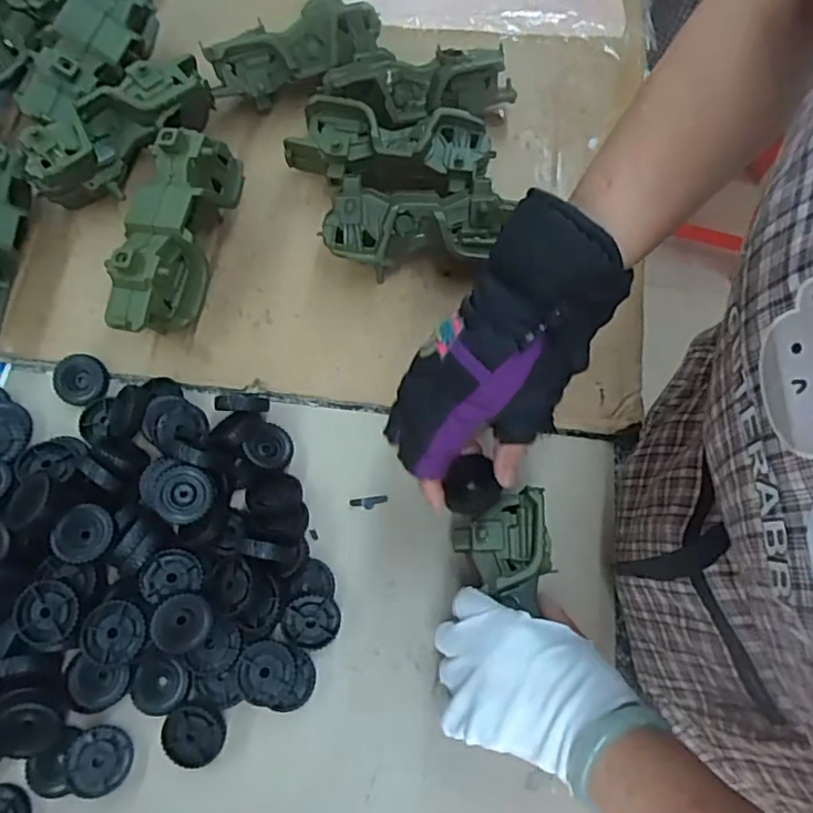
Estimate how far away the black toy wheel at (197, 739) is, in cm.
44.7
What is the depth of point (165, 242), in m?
0.510
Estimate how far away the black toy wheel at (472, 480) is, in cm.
44.4
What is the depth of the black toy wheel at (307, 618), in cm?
47.6
